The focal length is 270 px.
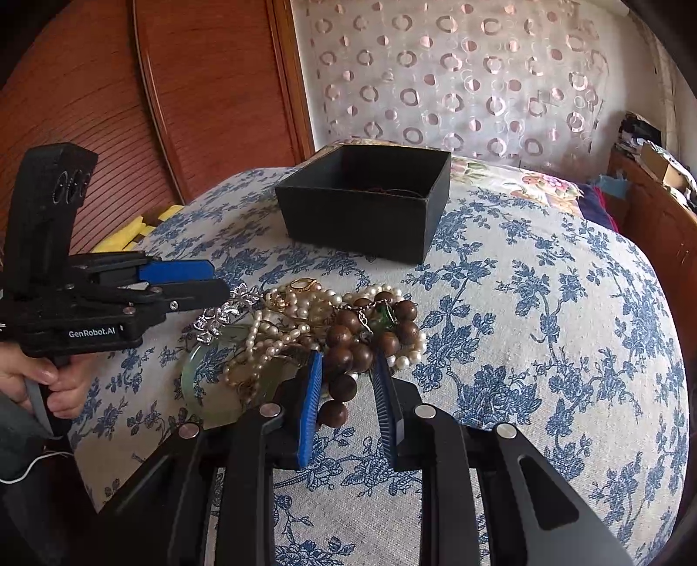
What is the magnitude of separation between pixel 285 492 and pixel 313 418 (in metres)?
0.058

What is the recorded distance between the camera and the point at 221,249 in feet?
0.849

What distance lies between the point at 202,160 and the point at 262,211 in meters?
0.781

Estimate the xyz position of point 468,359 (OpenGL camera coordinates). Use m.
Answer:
(0.070, -0.038, -0.141)

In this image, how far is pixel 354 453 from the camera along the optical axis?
4.50 inches

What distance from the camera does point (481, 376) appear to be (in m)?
0.132

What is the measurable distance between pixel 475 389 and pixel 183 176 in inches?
40.37

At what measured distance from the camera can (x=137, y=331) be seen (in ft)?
0.315

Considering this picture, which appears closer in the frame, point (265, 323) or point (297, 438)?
point (297, 438)

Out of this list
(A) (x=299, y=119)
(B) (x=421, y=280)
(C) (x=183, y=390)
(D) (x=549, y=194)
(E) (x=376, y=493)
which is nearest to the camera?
(E) (x=376, y=493)

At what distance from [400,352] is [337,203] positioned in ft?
0.381

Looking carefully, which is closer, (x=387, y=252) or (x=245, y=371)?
(x=245, y=371)

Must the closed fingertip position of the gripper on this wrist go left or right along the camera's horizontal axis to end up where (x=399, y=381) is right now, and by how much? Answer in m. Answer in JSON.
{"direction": "right", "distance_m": 0.018}

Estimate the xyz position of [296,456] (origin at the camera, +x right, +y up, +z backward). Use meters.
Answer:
(-0.014, -0.045, -0.063)

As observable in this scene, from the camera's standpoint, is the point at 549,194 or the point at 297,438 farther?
the point at 549,194

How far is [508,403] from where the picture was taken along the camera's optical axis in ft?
0.383

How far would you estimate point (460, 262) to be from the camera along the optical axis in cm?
19.8

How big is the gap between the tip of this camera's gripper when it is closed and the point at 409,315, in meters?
0.045

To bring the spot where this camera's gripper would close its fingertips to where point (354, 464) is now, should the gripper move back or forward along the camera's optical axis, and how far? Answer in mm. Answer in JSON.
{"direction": "back", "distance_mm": 19}

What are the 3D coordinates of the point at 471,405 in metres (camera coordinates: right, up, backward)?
(0.065, -0.059, -0.122)

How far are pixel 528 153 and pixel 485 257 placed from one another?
198.4 cm

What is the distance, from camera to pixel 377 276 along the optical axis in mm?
199

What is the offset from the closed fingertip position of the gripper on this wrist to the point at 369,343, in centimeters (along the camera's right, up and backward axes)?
(1.1, 1.0, -1.1)

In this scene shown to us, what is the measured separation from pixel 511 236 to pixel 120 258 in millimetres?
331

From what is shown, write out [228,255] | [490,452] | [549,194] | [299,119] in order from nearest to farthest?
[490,452] → [228,255] → [549,194] → [299,119]

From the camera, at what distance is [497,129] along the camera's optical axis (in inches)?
56.39

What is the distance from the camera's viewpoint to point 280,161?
119.9cm
